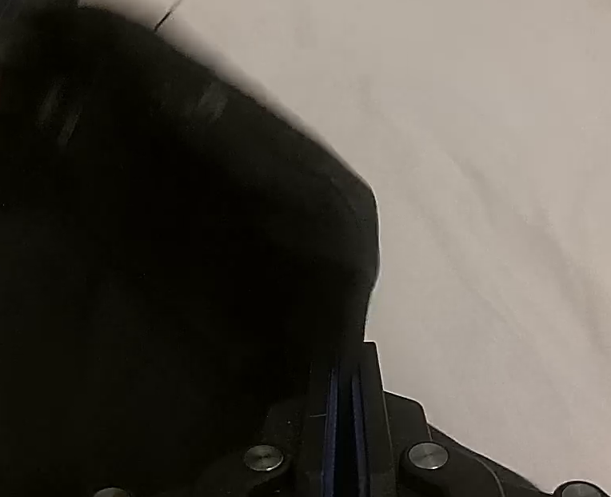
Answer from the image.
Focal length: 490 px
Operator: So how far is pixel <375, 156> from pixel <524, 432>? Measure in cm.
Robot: 16.6
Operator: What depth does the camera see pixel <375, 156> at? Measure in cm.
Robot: 27.2
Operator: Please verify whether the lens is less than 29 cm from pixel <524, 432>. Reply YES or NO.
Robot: YES
